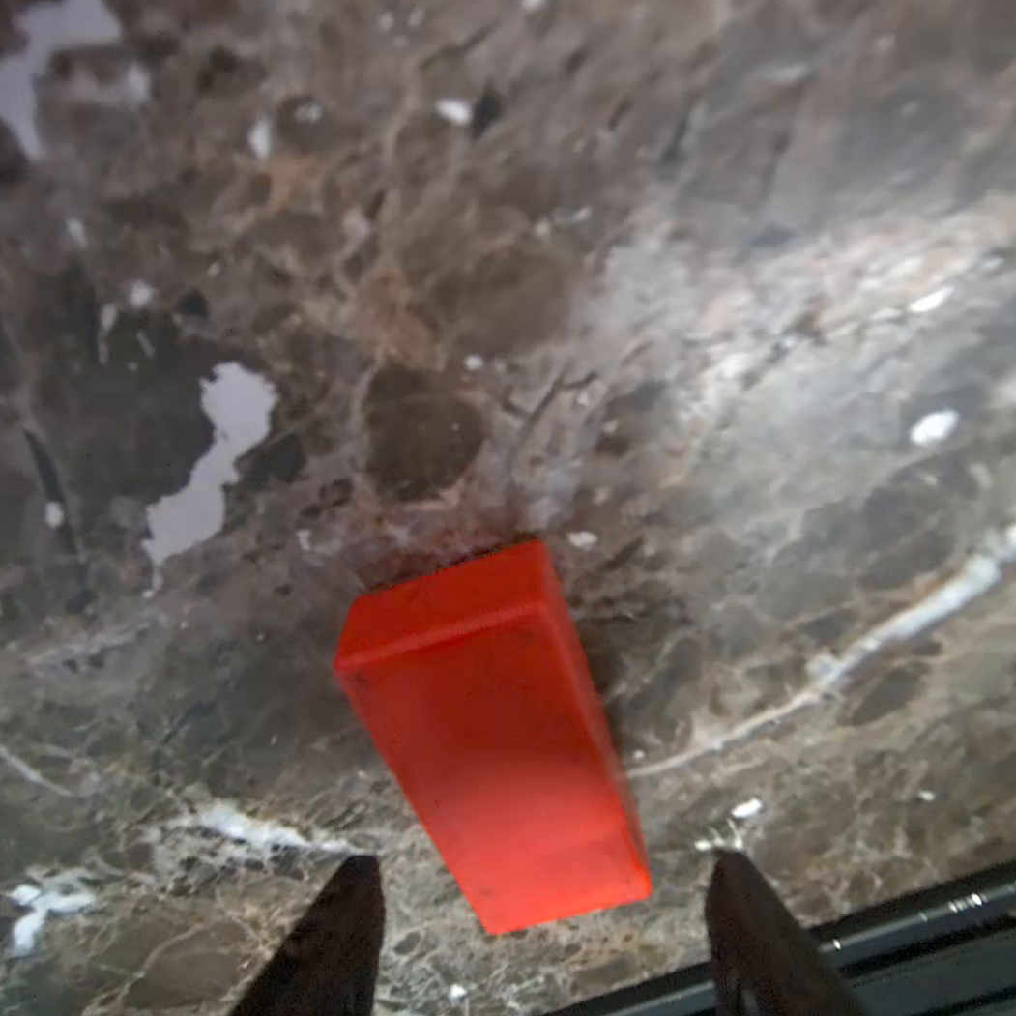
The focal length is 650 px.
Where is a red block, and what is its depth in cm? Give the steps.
Location: (463, 672)
Edges: (399, 781), (602, 714)
Apparent size = √((602 − 399)² + (781 − 714)²) = 214 px
Actual size ≈ 3.0 cm
Distance from the camera = focal length × actual size / apparent size = 650 × 3.0 / 214 = 9.1 cm
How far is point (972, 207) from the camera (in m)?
0.074
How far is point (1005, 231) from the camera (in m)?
0.076
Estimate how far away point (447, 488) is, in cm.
8.8
